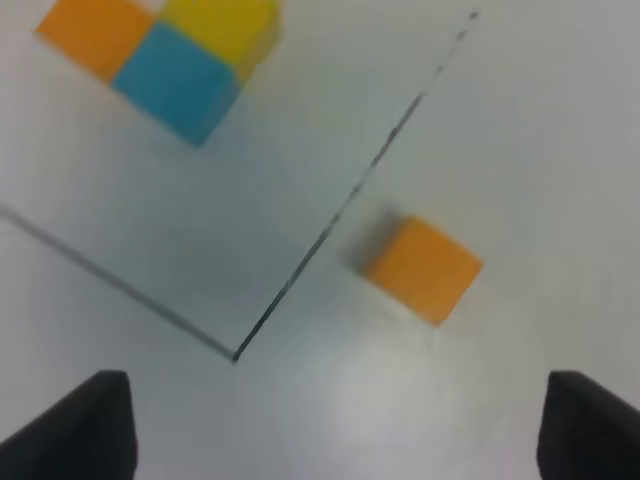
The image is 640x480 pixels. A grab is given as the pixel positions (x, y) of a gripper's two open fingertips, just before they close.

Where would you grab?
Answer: [[364, 231], [466, 305]]

